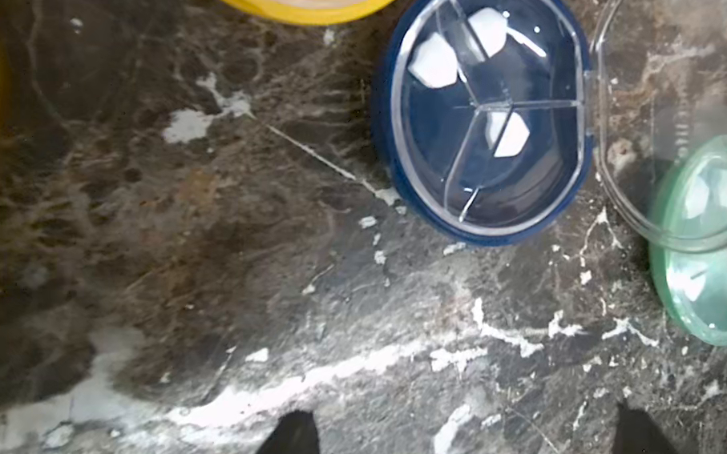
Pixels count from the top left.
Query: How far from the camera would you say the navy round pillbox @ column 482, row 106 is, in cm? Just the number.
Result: 15
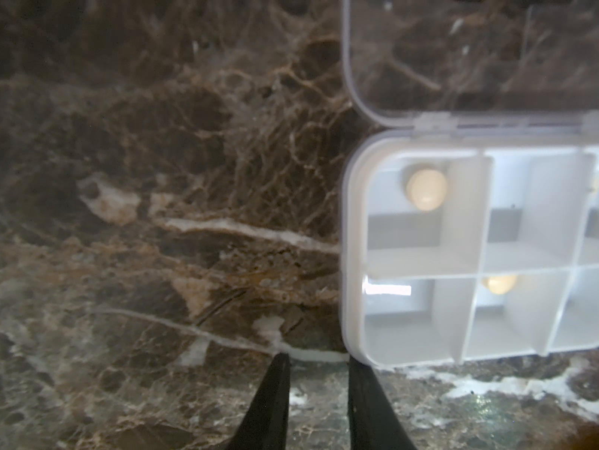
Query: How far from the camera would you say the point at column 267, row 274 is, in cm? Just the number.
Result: 9
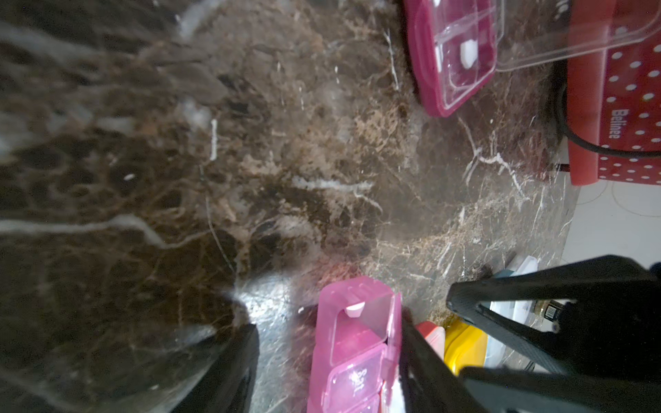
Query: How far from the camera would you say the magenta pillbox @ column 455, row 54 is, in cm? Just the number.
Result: 13
